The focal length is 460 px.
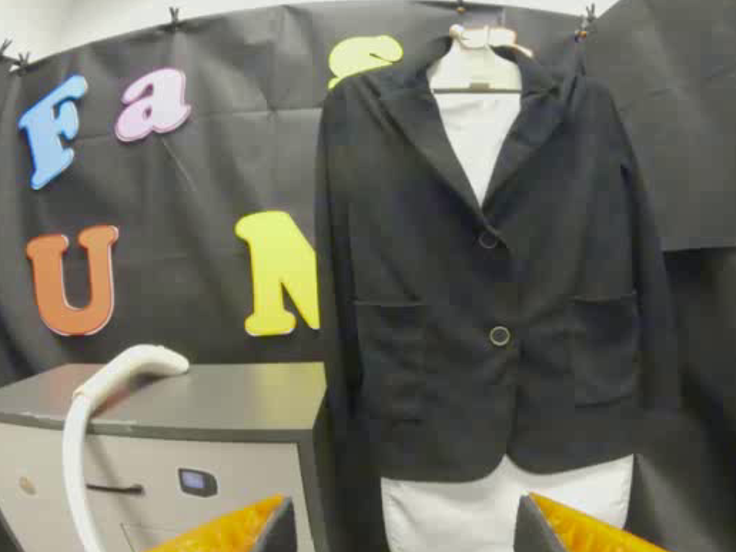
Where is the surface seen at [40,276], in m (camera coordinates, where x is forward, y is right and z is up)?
(0.963, -0.852, 0.031)

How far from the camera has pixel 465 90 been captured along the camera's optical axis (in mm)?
574

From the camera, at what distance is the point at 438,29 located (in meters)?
1.065

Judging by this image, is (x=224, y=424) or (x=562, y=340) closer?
(x=224, y=424)

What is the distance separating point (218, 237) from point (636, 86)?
1.036 m

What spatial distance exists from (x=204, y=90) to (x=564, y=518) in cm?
119.3

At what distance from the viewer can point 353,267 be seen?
549 millimetres

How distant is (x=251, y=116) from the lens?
102.1 cm

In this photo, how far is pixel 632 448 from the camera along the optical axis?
460mm

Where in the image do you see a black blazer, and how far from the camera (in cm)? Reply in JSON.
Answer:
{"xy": [489, 274], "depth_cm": 52.2}

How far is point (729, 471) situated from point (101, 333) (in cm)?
142.6

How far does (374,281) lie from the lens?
1.761 ft

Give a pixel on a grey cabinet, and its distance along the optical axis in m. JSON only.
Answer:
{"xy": [233, 395], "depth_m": 0.536}

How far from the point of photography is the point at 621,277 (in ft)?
1.633

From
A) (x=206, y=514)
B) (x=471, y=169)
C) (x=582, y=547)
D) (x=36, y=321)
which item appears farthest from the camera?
(x=36, y=321)

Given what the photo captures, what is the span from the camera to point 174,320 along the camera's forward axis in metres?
0.997

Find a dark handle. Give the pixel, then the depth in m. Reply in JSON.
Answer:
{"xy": [116, 489], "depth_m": 0.417}

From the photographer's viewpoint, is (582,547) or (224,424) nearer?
(582,547)

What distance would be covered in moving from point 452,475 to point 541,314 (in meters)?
0.241

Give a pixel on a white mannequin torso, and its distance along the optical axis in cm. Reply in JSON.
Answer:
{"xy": [475, 524], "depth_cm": 47.0}

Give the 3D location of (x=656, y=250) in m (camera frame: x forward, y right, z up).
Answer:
(0.521, 0.377, 0.049)
